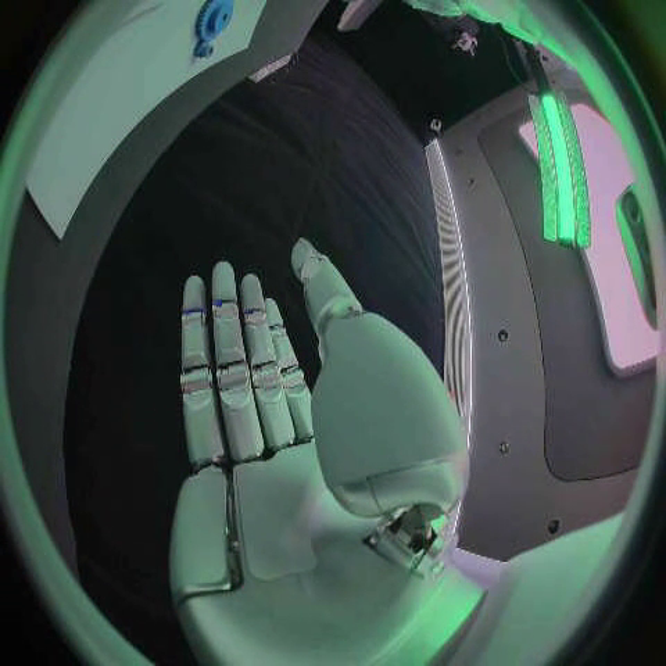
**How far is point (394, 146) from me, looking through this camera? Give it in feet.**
4.5

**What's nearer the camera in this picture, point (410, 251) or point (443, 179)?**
point (410, 251)

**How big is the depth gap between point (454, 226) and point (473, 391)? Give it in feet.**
1.1

